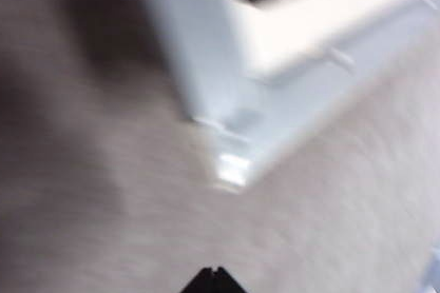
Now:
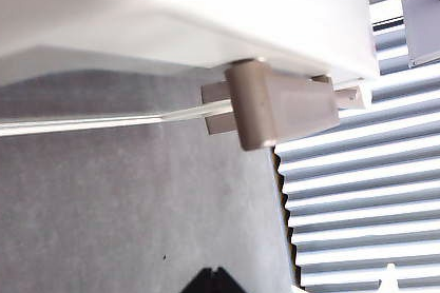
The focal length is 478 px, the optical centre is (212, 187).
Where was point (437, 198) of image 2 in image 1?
out of view
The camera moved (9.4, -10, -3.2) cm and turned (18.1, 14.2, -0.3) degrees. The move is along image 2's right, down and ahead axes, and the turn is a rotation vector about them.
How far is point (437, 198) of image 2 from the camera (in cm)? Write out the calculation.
Same point in image 1: out of view, so can't triangulate
Depth by eye ≈ 300.4 cm
